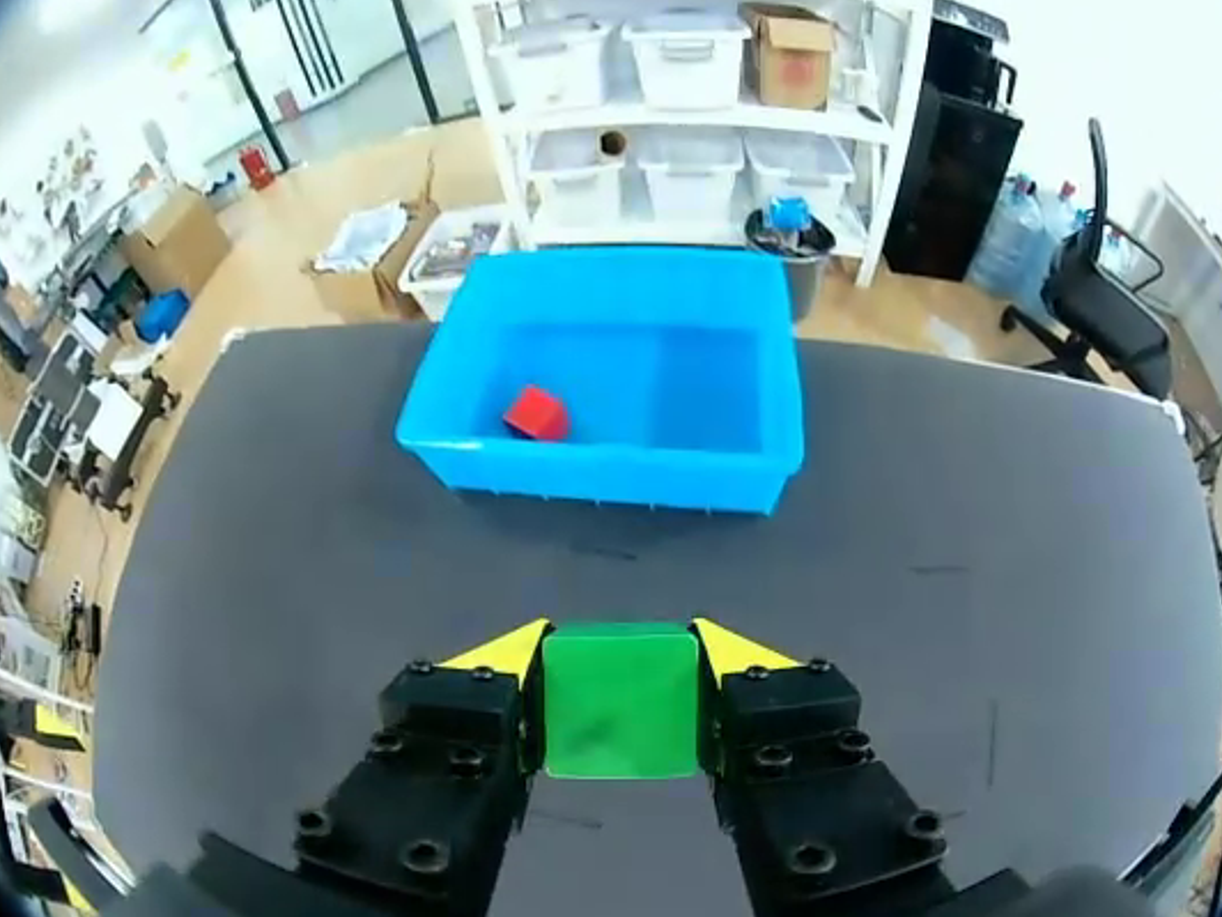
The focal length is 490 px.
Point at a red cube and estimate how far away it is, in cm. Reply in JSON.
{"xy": [536, 412], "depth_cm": 30.3}
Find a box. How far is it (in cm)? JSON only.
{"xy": [602, 469], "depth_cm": 25.7}
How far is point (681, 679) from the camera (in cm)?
9.9
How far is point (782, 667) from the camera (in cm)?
9.0
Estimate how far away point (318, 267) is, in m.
1.286
